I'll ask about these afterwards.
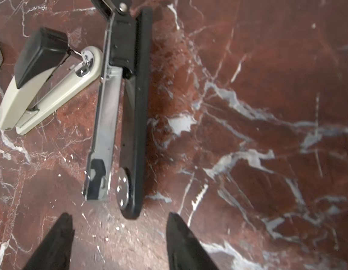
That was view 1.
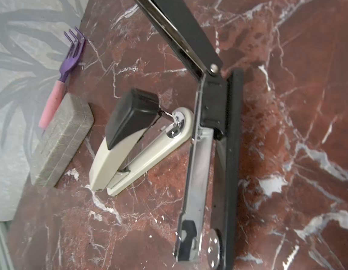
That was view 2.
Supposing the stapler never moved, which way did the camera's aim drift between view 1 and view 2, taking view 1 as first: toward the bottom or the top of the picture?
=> the top
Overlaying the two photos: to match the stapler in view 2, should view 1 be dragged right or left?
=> right
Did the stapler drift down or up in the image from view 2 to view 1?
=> up
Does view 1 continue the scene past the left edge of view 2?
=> no
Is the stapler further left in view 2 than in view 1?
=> no
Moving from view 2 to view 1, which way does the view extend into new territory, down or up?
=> down
